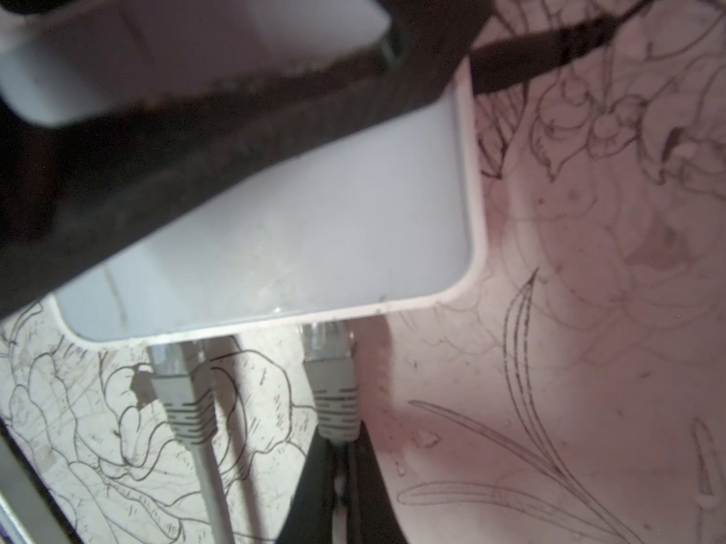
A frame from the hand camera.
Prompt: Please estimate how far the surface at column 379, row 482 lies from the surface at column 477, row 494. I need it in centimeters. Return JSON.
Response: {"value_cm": 4.7}

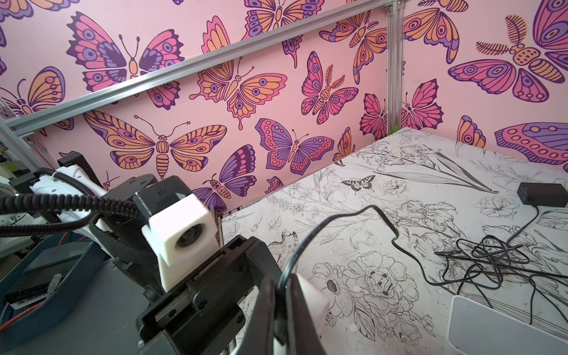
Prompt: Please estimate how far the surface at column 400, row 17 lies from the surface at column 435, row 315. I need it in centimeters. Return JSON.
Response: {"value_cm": 71.8}

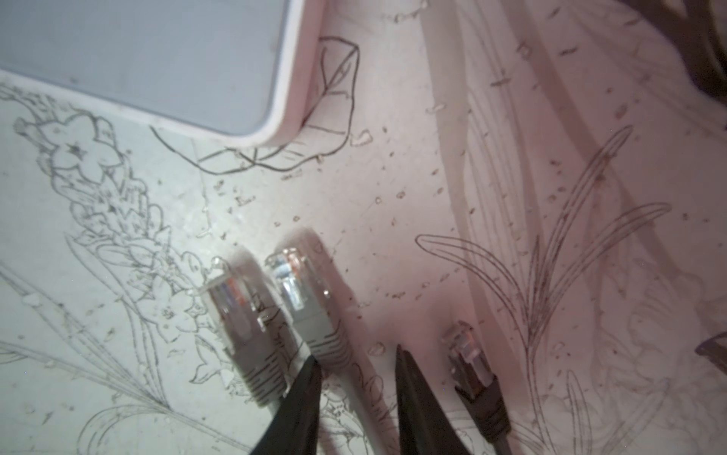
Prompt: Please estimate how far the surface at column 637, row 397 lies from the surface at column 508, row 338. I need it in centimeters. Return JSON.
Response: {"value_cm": 6.5}

